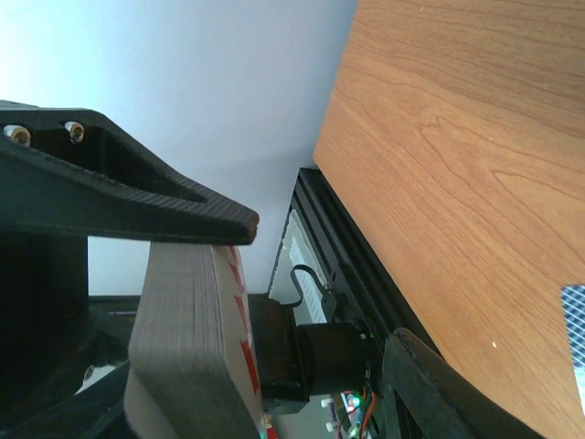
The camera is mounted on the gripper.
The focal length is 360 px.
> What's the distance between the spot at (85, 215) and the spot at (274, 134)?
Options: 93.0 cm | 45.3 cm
45.3 cm
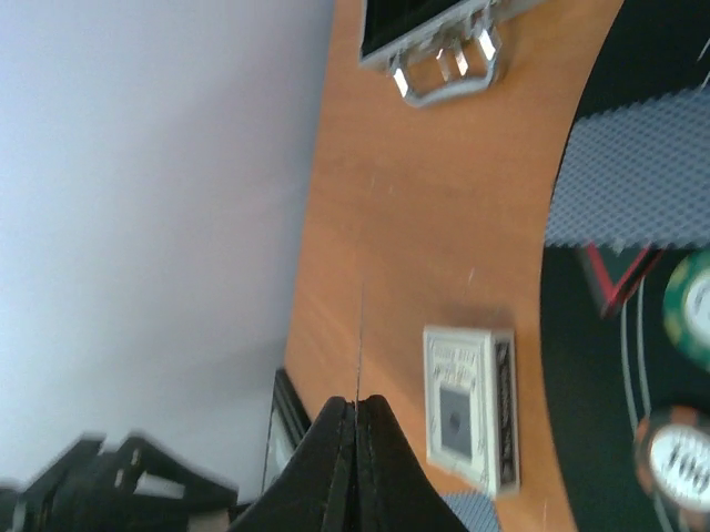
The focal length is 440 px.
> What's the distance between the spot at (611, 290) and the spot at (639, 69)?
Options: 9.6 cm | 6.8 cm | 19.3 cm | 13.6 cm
9.6 cm
